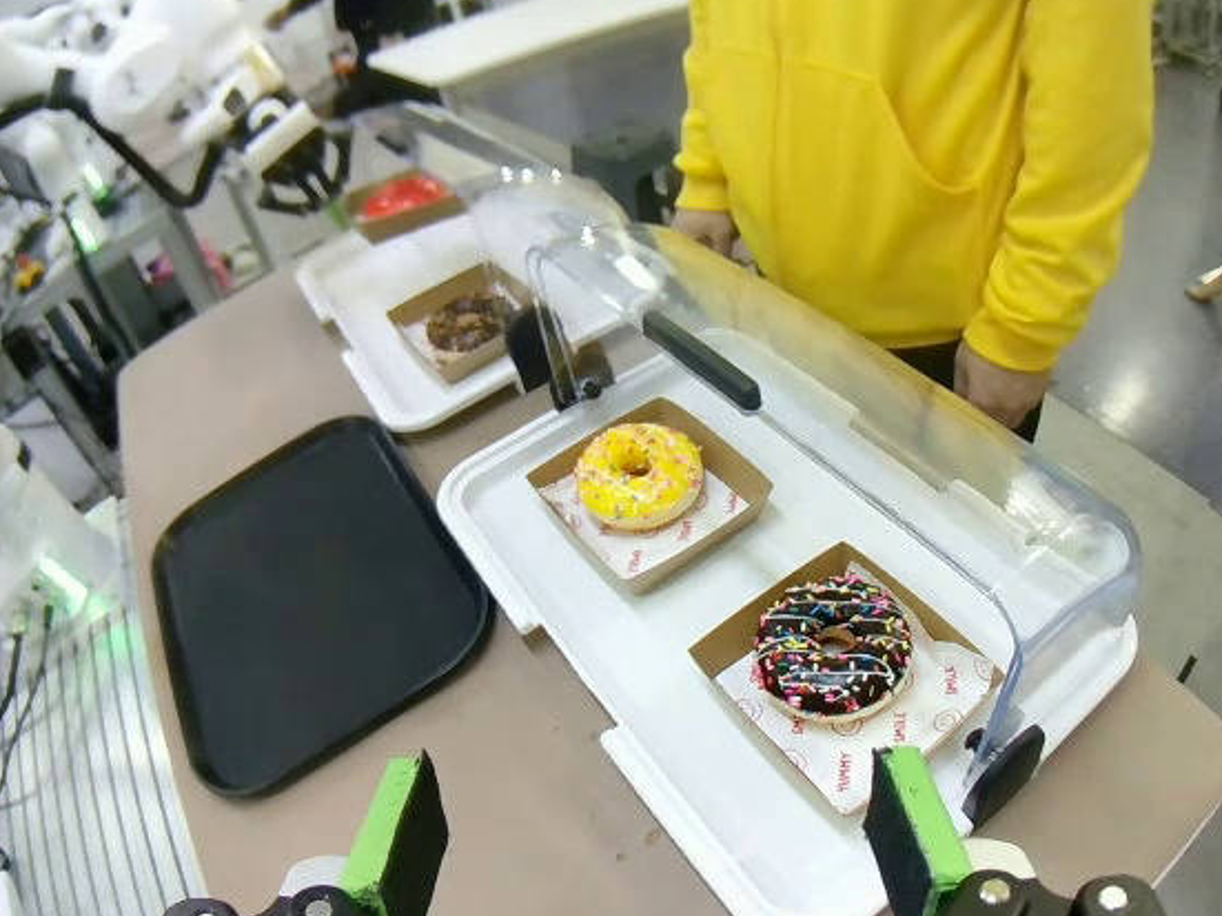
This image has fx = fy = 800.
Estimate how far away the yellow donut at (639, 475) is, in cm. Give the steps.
Physical size ≈ 9.3 cm
Edges: (575, 476), (701, 476)
Size in pixels = 701 − 575 = 126 px
Depth = focal length × physical size / size in pixels = 800 × 9.3 / 126 = 59.0 cm
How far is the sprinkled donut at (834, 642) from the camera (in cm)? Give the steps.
Physical size ≈ 9.0 cm
Edges: (757, 657), (909, 638)
Size in pixels = √((909 − 757)² + (657 − 638)²) = 153 px
Depth = focal length × physical size / size in pixels = 800 × 9.0 / 153 = 47.1 cm
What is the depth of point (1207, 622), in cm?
128.5
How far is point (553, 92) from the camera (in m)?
2.656
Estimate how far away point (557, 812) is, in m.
0.453
